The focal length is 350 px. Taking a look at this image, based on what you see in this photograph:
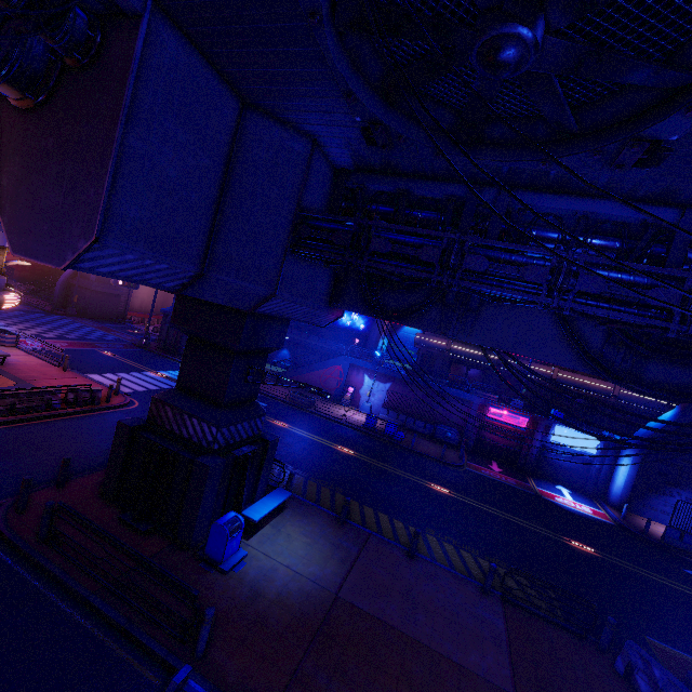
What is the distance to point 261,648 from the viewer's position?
809 cm

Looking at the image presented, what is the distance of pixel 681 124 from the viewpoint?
4.52 metres

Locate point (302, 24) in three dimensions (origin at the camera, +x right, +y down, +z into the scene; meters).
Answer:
(-0.77, -5.66, 6.09)

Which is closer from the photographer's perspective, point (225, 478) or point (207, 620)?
point (207, 620)

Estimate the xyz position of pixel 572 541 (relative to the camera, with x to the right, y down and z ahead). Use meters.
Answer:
(12.13, 10.45, 18.53)

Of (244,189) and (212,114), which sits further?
(244,189)

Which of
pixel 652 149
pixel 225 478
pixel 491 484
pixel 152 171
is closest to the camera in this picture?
pixel 652 149

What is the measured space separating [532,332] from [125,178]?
11.9m

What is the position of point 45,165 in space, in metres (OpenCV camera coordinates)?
(-6.21, -3.73, 7.16)

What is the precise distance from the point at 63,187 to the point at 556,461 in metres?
34.7

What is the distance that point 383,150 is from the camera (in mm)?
6969

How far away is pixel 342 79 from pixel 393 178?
569 centimetres

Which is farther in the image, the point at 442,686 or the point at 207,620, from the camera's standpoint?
the point at 442,686

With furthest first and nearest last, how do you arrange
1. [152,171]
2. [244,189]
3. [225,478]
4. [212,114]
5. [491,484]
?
[491,484], [225,478], [244,189], [212,114], [152,171]

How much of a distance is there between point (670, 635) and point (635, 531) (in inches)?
427

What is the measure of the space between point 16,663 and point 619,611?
18865 millimetres

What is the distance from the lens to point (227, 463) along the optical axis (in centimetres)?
1133

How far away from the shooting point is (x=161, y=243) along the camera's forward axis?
7996 mm

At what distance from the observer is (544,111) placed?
544 cm

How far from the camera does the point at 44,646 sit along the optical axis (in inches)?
281

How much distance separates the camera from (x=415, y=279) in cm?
992

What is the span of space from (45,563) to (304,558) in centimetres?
693

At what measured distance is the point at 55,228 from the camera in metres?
7.00
